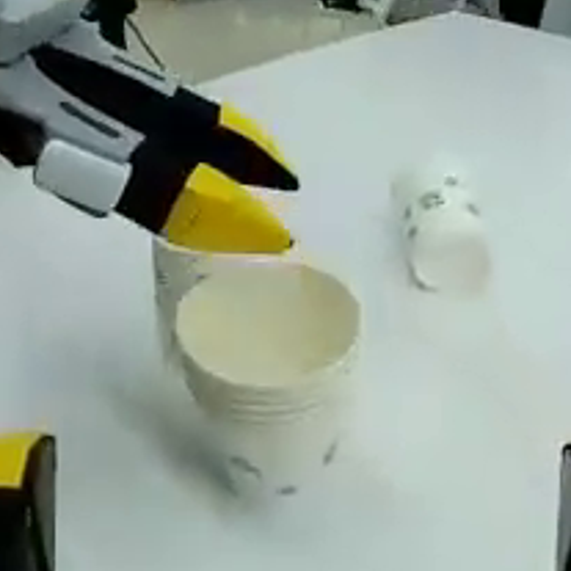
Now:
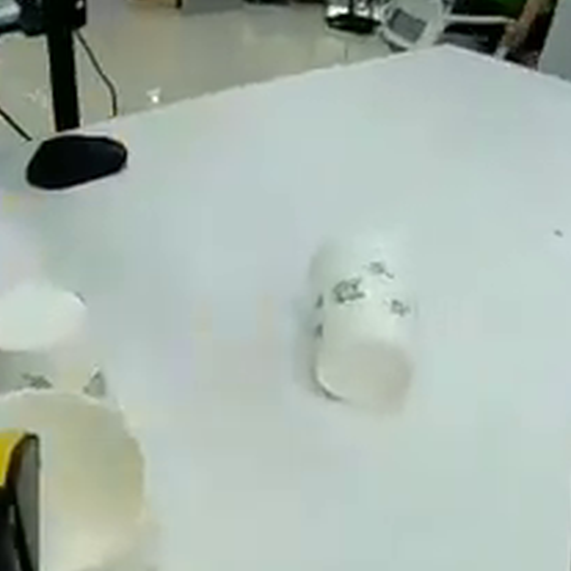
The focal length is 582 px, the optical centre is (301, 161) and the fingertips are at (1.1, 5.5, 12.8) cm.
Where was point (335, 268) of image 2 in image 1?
[417, 185]
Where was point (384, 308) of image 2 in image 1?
[463, 212]
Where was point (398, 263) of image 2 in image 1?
[467, 178]
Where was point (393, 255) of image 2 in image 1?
[462, 171]
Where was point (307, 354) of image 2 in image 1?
[403, 254]
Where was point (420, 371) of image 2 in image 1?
[496, 263]
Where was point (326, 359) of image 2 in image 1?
[421, 256]
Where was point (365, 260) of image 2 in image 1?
[441, 176]
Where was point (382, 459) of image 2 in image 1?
[477, 332]
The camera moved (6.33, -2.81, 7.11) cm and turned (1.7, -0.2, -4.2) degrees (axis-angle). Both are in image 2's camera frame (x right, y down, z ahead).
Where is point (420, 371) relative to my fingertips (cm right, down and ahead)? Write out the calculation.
Same point in image 1: (496, 263)
Lens distortion: too large to triangulate
Depth ≈ 33.9 cm
Right of the camera ≈ 7.4 cm
Down from the camera ≈ 13.0 cm
Offset = (right, down, depth) - fingertips = (7.4, 13.0, 33.9) - (1.1, 5.5, 12.8) = (6.3, 7.5, 21.1) cm
If I closed now, would that point be between the fingertips? no
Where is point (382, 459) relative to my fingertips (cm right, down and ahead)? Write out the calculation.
Same point in image 1: (477, 332)
Lens distortion: too large to triangulate
Depth ≈ 27.5 cm
Right of the camera ≈ 4.2 cm
Down from the camera ≈ 15.6 cm
Offset = (right, down, depth) - fingertips = (4.2, 15.6, 27.5) - (1.1, 5.5, 12.8) = (3.1, 10.1, 14.7) cm
If I closed now, would that point be between the fingertips? no
